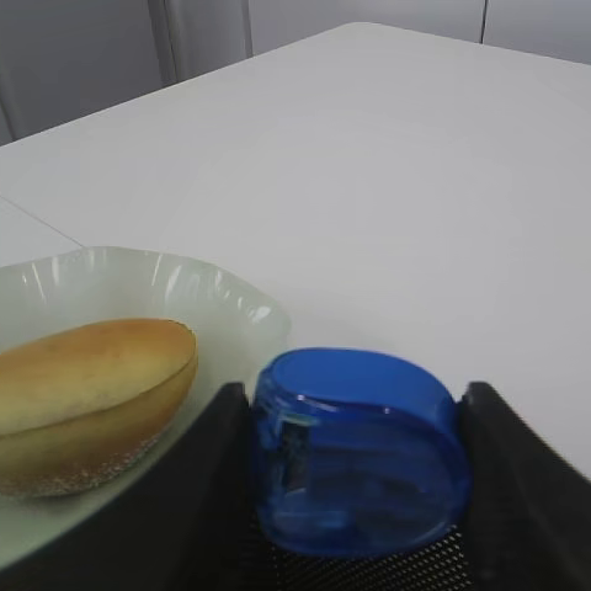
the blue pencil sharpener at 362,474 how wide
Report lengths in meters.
Around 0.036 meters, I'd say.
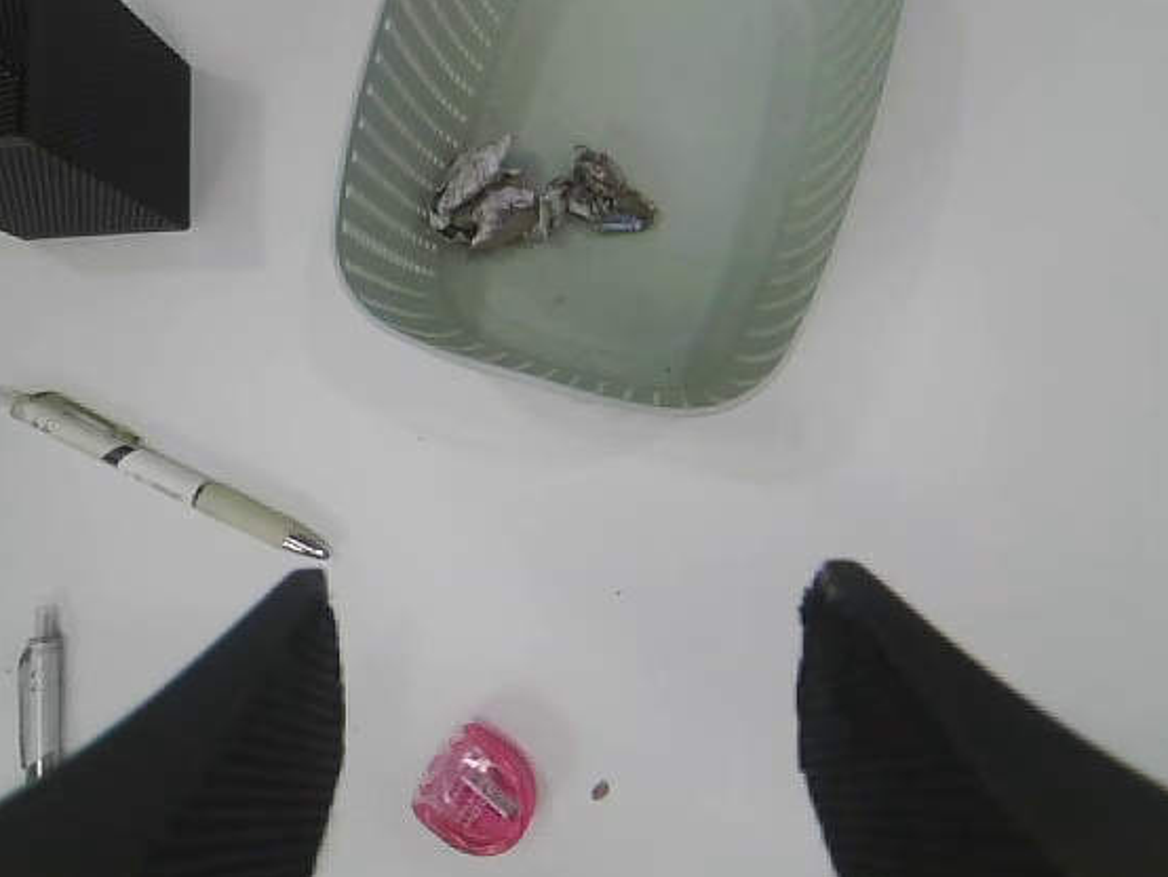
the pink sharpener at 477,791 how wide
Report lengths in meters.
Around 0.040 meters, I'd say.
